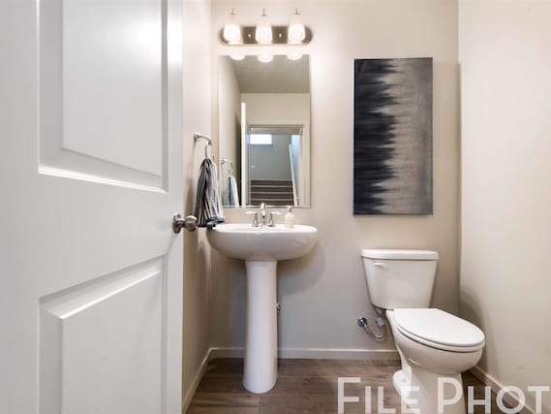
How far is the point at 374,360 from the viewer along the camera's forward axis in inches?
63.5

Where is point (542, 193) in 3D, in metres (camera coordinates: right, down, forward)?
(1.13, -0.06, 1.13)

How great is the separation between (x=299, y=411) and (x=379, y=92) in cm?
178

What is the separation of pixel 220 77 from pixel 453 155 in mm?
1554

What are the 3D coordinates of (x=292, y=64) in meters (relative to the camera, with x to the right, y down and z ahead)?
(0.11, -0.90, 1.64)

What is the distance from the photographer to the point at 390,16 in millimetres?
1634

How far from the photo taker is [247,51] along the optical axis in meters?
1.65

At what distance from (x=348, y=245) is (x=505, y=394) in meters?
1.00

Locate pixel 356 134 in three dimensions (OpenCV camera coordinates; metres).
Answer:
(0.50, -0.45, 1.63)

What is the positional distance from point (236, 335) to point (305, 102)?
60.7 inches

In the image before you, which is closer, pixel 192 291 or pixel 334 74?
pixel 192 291

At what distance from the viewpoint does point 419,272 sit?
1.48 metres

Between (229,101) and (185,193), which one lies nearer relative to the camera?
(185,193)

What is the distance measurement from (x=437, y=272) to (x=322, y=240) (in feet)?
2.41

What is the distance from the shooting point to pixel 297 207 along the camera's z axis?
1.66 meters

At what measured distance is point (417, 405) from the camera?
3.91ft

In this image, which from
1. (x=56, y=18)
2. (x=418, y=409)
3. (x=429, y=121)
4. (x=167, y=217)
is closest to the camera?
(x=56, y=18)

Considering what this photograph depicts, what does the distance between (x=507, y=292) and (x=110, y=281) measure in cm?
165

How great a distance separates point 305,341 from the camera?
164 centimetres

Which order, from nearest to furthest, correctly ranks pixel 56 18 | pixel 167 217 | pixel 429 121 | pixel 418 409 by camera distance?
1. pixel 56 18
2. pixel 167 217
3. pixel 418 409
4. pixel 429 121

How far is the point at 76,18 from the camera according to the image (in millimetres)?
403

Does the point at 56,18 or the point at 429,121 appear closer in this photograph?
the point at 56,18

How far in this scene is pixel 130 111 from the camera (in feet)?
1.77
